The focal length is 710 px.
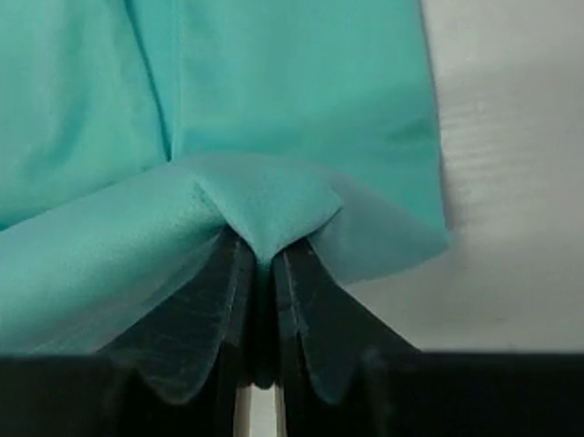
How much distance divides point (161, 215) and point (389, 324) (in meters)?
0.17

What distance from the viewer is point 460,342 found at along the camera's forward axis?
292 mm

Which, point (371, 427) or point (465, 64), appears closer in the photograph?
point (371, 427)

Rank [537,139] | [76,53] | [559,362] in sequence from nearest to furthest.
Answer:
[559,362] → [537,139] → [76,53]

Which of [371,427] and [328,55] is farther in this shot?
[328,55]

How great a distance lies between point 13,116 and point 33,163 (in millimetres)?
29

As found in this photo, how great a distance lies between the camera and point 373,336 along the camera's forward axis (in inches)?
3.48

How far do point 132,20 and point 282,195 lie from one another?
0.24 meters

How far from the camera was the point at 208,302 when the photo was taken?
0.10 m

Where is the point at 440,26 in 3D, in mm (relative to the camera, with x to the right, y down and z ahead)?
(63, -82, 298)

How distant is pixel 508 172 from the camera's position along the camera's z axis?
0.945 ft

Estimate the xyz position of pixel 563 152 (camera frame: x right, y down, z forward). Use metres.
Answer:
(0.106, -0.026, 0.282)

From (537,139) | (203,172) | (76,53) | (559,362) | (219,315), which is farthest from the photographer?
(76,53)

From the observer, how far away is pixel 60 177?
0.35m

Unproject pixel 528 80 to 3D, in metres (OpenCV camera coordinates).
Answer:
(0.096, -0.056, 0.287)

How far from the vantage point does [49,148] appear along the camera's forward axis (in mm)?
354

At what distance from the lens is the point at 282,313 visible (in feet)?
0.32

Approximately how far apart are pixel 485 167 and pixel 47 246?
0.18 meters

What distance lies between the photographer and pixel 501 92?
290mm

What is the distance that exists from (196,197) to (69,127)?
23.5 cm

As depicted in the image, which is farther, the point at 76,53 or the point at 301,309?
the point at 76,53

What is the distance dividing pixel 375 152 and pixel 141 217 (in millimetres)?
171

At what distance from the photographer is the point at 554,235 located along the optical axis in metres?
0.28
